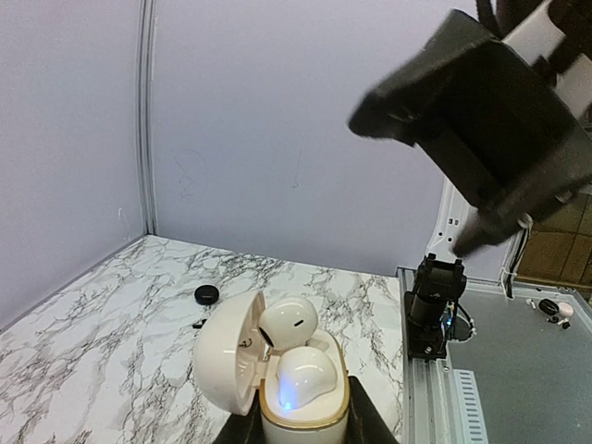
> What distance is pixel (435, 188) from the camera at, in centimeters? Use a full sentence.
Measured from the camera, pixel (435, 188) is 66.9 cm away.
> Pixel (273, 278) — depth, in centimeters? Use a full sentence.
In this image, the depth of pixel (273, 278) is roughly 67.7 cm.
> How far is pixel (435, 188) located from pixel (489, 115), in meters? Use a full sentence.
The segment joining pixel (435, 188) and pixel (489, 115) has a length of 0.599 m.
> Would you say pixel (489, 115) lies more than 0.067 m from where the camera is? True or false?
True
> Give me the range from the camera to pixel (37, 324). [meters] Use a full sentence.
The depth of pixel (37, 324) is 0.431 m.
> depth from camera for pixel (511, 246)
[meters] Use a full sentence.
In camera coordinates, pixel (511, 246) has a depth of 0.657 m.
